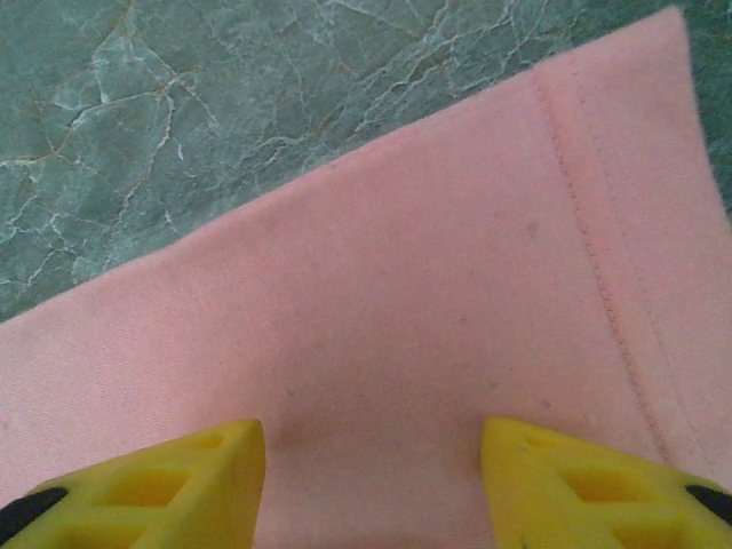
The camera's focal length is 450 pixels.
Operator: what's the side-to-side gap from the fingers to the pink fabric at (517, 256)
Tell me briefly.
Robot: It's 29mm right.
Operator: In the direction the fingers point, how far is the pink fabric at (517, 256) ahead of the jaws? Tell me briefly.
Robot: Still 12mm.
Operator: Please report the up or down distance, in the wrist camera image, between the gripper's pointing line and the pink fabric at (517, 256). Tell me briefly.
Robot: Should be 36mm up.
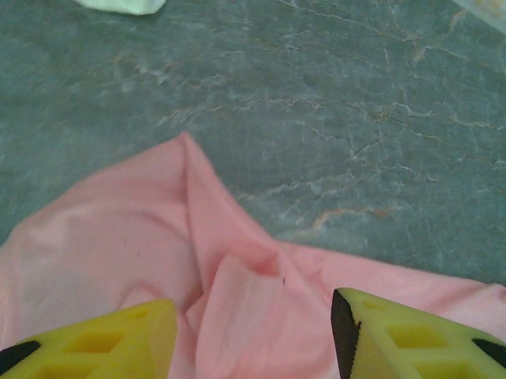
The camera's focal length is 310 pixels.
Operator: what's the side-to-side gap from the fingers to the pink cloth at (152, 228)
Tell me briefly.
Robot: It's 67mm left.
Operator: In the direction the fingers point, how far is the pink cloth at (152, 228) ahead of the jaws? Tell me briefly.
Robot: Still 105mm.
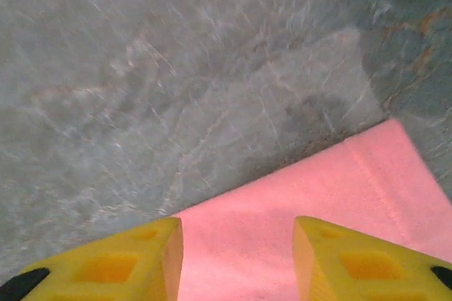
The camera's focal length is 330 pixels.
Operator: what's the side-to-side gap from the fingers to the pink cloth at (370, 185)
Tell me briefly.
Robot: It's 59mm right.
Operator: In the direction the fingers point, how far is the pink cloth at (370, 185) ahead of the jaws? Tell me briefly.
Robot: Still 48mm.
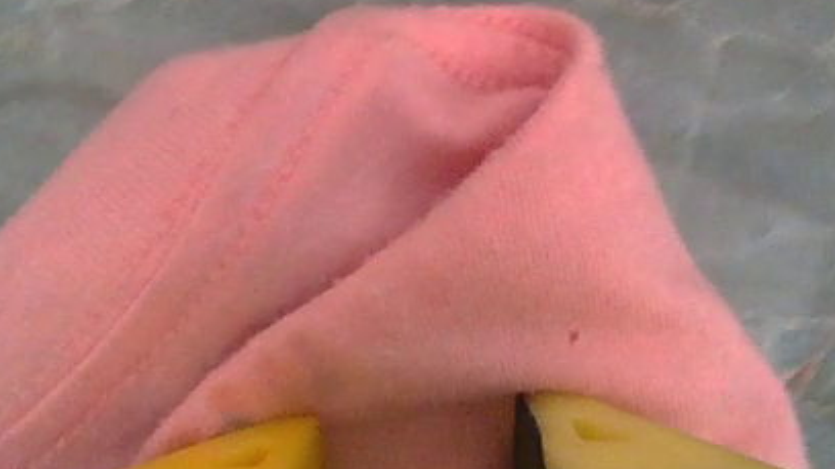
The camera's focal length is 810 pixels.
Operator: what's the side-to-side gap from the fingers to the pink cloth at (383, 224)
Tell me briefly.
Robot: It's 4mm left.
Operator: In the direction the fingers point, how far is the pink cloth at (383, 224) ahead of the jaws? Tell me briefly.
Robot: Still 7mm.
